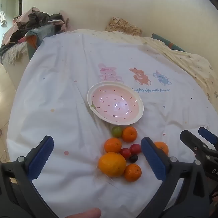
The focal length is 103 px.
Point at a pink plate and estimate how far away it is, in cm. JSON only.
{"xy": [138, 117], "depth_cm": 30.6}
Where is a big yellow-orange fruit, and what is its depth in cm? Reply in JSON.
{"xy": [111, 164], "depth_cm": 18.0}
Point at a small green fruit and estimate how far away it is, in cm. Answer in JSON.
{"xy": [116, 131], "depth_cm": 26.9}
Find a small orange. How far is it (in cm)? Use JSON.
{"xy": [132, 172], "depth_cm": 17.8}
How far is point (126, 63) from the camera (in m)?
0.546
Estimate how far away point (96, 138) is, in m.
0.259
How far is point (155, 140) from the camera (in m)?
0.273
